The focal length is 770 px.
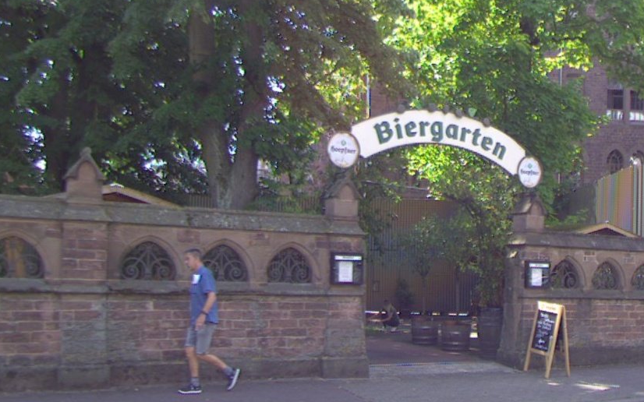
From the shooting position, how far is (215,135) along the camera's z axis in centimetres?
1389

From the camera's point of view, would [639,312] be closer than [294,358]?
No

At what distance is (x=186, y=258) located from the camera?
9835mm

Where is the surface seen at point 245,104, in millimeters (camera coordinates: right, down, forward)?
(-1234, -1557, 13518)

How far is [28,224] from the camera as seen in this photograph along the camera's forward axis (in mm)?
9851

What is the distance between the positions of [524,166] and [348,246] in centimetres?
374

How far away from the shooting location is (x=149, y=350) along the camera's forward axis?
10235 mm

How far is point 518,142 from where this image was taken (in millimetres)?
15819

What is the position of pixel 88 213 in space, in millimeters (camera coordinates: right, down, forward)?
(-2832, 181, 9971)

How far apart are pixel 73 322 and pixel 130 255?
1.12 m

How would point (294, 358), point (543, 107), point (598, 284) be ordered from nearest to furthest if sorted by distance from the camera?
point (294, 358) → point (598, 284) → point (543, 107)

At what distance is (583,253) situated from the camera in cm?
1330

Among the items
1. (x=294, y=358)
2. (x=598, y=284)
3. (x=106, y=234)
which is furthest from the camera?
(x=598, y=284)

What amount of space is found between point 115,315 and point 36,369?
3.57 ft

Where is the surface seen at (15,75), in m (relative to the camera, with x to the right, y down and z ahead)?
(-5.43, -2.13, 15.01)

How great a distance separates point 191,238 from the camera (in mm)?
10643

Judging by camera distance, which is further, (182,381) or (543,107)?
(543,107)

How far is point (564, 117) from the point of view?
51.1ft

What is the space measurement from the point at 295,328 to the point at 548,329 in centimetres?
401

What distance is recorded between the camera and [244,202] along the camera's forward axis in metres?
13.5

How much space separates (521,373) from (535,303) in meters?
1.24

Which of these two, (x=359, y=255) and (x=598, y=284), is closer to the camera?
(x=359, y=255)

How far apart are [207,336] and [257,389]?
35.0 inches
